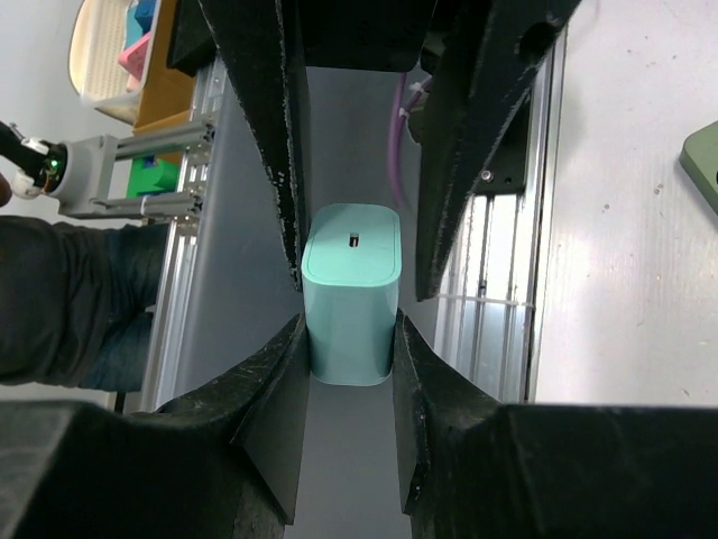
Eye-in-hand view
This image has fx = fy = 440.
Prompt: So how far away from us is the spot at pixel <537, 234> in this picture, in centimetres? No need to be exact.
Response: about 41 cm

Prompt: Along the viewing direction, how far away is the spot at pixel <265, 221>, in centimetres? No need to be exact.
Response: about 61 cm

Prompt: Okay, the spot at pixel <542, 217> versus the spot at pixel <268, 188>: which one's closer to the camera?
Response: the spot at pixel <542, 217>

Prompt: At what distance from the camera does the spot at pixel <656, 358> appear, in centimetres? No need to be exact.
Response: about 35 cm

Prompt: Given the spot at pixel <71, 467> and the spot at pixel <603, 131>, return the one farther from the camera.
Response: the spot at pixel <603, 131>

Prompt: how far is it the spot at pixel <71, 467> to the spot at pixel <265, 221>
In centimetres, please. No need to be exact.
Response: about 60 cm

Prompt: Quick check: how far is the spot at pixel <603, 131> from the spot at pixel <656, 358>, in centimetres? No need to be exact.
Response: about 20 cm

